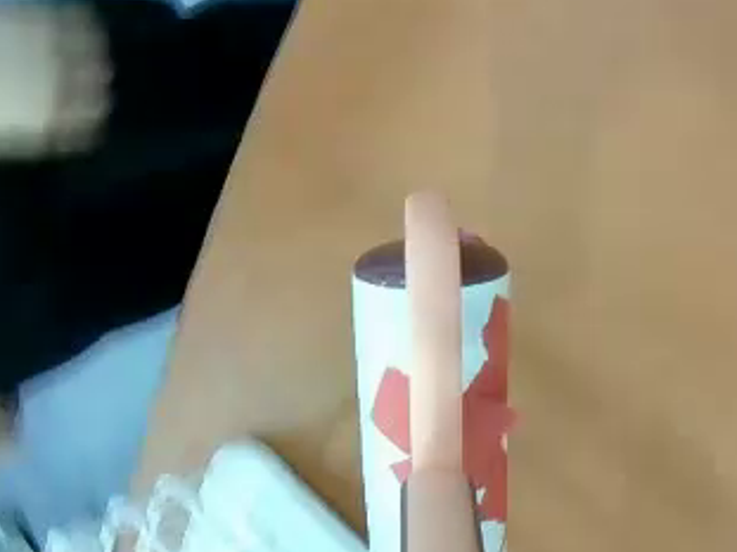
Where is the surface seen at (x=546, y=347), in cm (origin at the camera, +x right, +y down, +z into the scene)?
(7.8, 3.1, 37.1)

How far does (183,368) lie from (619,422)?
0.30 m

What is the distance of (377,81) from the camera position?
39.5cm

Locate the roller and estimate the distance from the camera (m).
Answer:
(432, 406), 0.181 m

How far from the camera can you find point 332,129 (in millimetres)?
418

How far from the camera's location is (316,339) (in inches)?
18.37

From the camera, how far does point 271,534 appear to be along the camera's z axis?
1.690ft

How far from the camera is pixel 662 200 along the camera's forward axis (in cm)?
32.0

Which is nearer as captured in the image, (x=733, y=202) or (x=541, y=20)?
(x=733, y=202)

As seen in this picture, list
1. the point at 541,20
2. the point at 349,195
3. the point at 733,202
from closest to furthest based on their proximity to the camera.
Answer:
the point at 733,202, the point at 541,20, the point at 349,195

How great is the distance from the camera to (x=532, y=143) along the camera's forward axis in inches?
13.85

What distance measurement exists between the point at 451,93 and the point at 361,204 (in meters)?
0.08

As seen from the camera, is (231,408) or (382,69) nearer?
(382,69)

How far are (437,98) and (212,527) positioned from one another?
1.083 feet

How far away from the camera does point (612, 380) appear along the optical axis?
1.159ft

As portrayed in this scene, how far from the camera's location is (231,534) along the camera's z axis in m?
0.54

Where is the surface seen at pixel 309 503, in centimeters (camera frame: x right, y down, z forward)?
(-3.6, 13.1, 49.0)

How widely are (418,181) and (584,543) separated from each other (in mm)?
188
